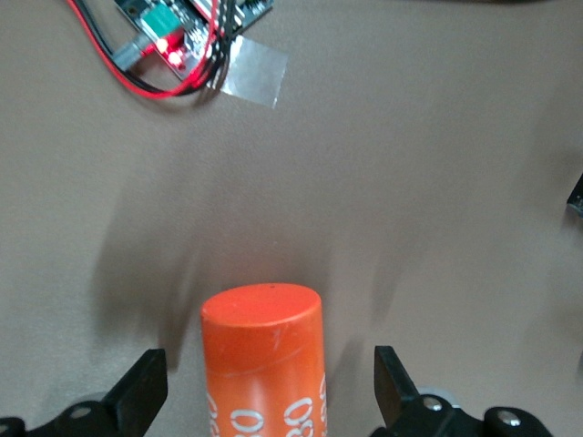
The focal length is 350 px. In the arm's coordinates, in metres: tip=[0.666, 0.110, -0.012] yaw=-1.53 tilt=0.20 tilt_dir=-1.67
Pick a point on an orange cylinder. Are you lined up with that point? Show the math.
Orange cylinder: pixel (261, 330)
Spot straight below the gripper: (272, 355)
Offset right in the picture ~ -0.008 m
Offset up in the picture ~ 0.031 m
Picture right, in the arm's axes = (cos(yaw), sin(yaw)) = (cos(-1.53), sin(-1.53)) = (0.041, -0.999)
Picture up, in the arm's axes = (-sin(yaw), cos(yaw)) = (0.999, 0.041)
Move = offset right * picture right + offset up * picture up = -0.008 * (0.041, -0.999) + 0.031 * (0.999, 0.041) = (0.031, 0.009) m
Target = tip + move = (0.666, 0.110) + (0.031, 0.009) = (0.697, 0.119) m
Distance to move = sqrt(0.031**2 + 0.009**2) = 0.032 m
Lined up (within 0.02 m)? 0.032 >= 0.02, so no
